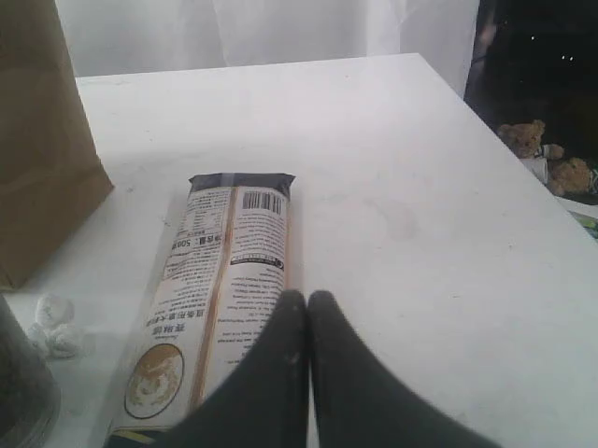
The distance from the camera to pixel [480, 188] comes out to 0.432 m.
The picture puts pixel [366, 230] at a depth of 0.385 m.
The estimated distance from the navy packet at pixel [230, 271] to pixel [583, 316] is 0.235 m.
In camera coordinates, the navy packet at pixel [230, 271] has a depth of 0.304 m.
